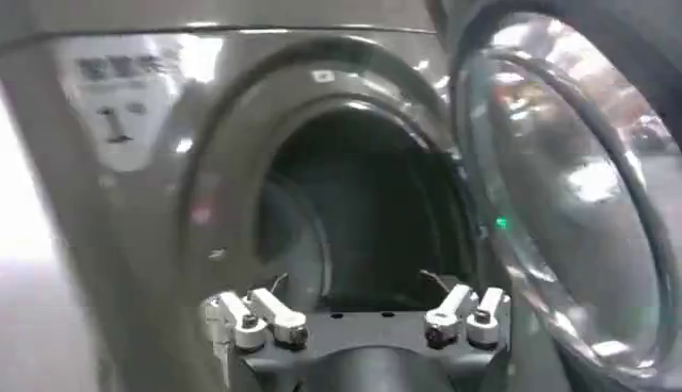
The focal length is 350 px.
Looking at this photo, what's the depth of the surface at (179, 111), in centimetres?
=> 33.4
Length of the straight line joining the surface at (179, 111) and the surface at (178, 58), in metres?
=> 0.053
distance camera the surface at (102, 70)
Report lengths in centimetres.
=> 30.7
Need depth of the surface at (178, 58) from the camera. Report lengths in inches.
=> 13.3
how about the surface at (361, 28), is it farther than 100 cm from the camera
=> No.
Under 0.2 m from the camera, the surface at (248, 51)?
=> No.
